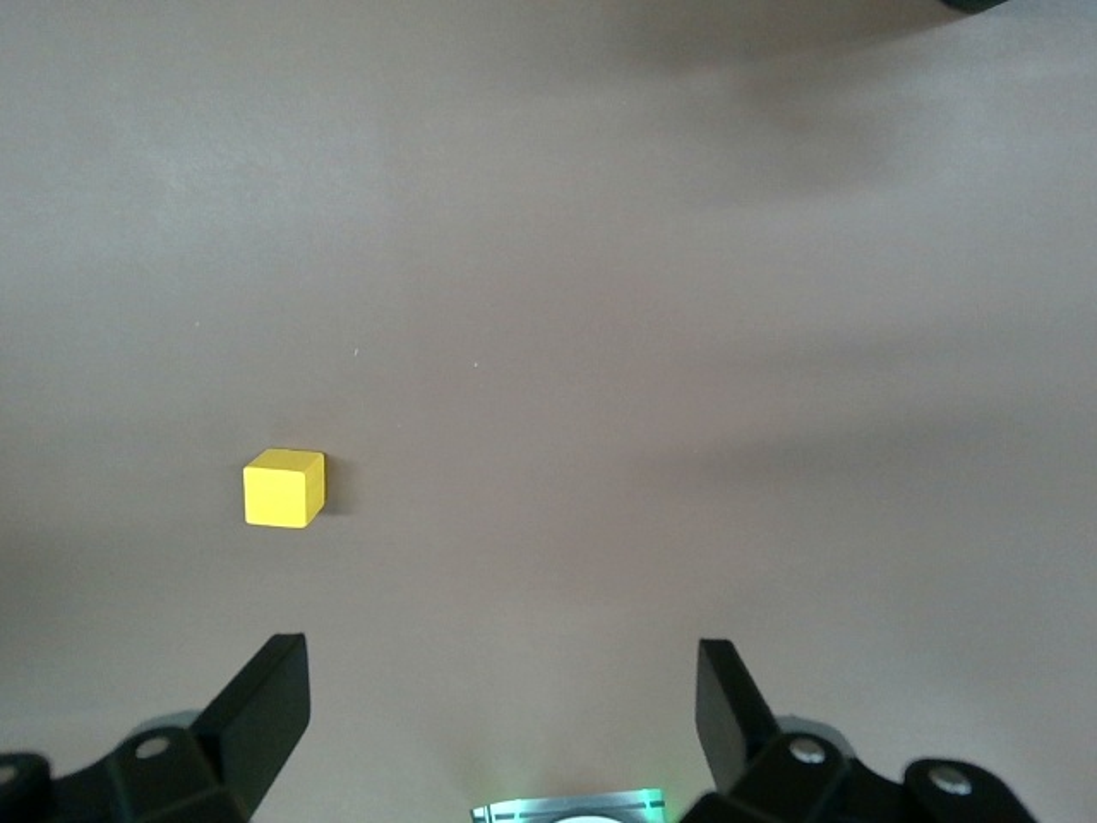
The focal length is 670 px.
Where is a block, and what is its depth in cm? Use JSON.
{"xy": [283, 489], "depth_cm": 52.3}
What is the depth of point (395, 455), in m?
0.568
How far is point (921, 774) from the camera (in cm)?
9.8
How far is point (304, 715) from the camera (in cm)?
15.7
